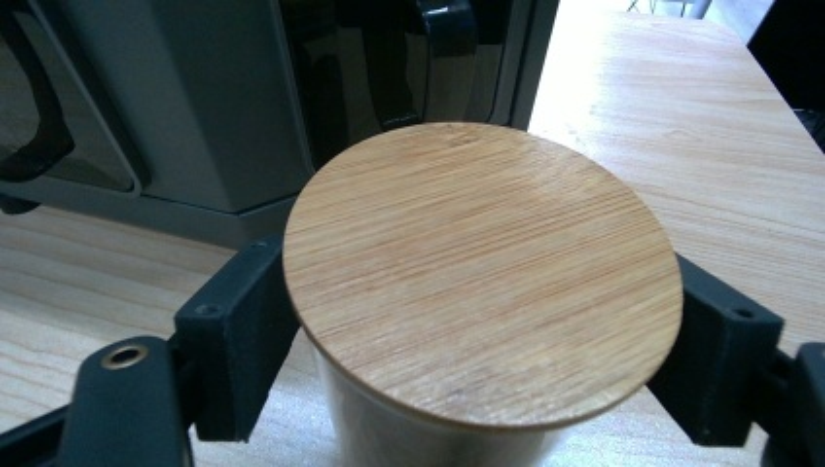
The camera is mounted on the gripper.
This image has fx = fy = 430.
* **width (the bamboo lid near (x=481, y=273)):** 5 cm
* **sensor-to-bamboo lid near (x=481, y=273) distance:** 5 cm
